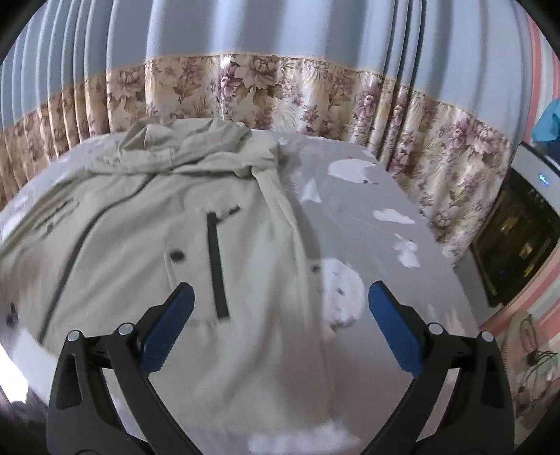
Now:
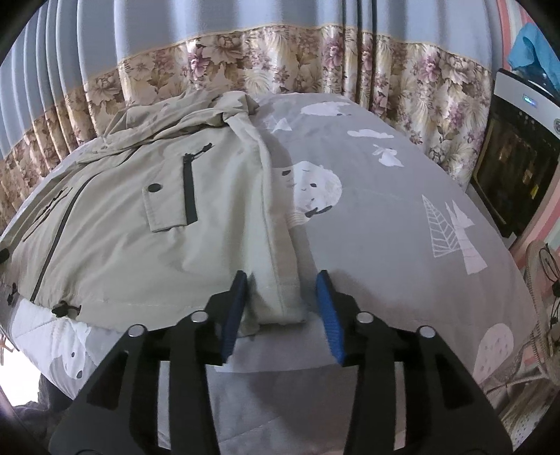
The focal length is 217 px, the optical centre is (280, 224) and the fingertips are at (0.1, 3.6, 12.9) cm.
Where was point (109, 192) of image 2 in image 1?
[124, 242]
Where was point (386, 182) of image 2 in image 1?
[402, 289]
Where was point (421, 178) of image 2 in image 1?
[433, 284]
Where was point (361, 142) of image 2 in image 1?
[385, 230]
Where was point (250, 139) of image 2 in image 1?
[283, 219]
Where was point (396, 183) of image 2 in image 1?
[411, 289]
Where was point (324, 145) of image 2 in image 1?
[352, 231]
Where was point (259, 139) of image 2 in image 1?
[294, 223]
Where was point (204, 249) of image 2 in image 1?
[240, 364]
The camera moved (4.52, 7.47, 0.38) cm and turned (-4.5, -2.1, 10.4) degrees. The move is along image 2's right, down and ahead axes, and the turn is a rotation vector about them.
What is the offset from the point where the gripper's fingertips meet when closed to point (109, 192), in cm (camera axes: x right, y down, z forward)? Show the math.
In image 1: (124, 242)
Lens distortion: too large to triangulate
Depth ~ 20.2 cm
Right of the camera ~ -20.9 cm
Down from the camera ~ -3.9 cm
From the fingertips = (right, down, depth) - fingertips = (-20.9, -3.9, 20.2) - (0.1, 3.6, 12.9) = (-21.0, -7.5, 7.3) cm
Between the fingers? no
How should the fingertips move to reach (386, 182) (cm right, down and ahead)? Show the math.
In image 1: (402, 289)
Lens distortion: too large to triangulate
Depth ~ 20.2 cm
Right of the camera ~ 11.0 cm
Down from the camera ~ -4.3 cm
From the fingertips = (right, down, depth) - fingertips = (11.0, -4.3, 20.2) - (0.1, 3.6, 12.9) = (10.9, -7.9, 7.3) cm
Between the fingers? no
